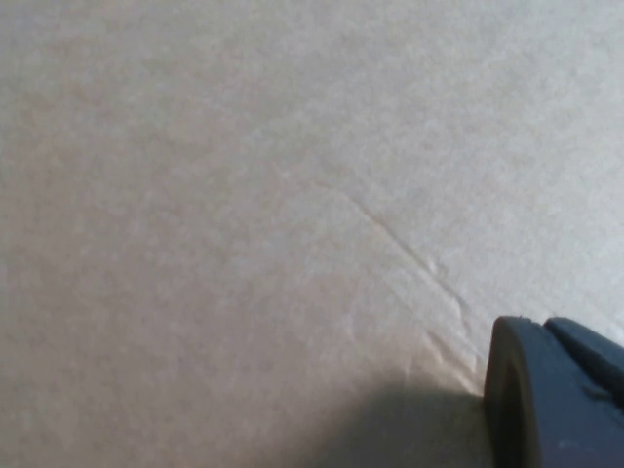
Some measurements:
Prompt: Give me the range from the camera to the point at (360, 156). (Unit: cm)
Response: 19.7 cm

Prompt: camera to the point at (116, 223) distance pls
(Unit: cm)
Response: 16.5 cm

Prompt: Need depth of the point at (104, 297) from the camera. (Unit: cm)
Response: 15.3 cm

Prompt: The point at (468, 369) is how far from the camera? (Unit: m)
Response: 0.165 m

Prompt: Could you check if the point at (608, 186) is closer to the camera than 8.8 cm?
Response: No

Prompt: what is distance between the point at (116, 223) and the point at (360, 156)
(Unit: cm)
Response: 8.1 cm

